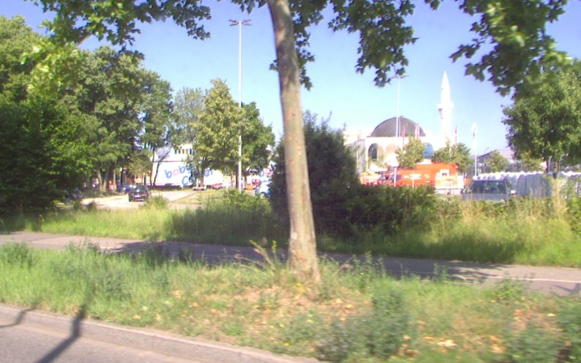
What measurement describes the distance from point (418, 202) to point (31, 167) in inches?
607

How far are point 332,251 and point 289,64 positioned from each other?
720 centimetres

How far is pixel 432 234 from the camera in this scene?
512 inches

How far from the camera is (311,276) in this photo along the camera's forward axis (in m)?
6.46

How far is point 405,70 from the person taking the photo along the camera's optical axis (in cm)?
962

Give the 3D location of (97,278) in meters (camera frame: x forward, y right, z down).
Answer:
(7.05, -2.63, 1.27)

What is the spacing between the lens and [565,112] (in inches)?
1170

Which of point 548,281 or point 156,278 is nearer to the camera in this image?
point 156,278

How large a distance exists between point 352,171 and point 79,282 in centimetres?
1004

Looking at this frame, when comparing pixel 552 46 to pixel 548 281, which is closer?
pixel 552 46

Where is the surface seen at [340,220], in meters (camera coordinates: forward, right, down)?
(14.04, 1.27, 0.99)

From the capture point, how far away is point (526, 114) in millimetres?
31477

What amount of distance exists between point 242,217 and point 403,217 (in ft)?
15.5

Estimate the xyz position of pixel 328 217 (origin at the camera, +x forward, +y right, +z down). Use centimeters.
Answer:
(1591, 109, 105)

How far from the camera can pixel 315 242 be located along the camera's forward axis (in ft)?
21.4

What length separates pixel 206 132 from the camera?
25.3 metres

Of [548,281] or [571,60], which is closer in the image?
[571,60]

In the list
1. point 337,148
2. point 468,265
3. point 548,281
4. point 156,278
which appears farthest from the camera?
point 337,148

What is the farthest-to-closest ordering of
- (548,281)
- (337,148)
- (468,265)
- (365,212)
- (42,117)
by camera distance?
(42,117), (337,148), (365,212), (468,265), (548,281)

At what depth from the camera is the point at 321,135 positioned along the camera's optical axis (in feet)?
49.9

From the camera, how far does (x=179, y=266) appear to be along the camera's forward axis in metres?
7.82

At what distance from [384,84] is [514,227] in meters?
5.00

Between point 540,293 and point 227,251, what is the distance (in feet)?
24.0
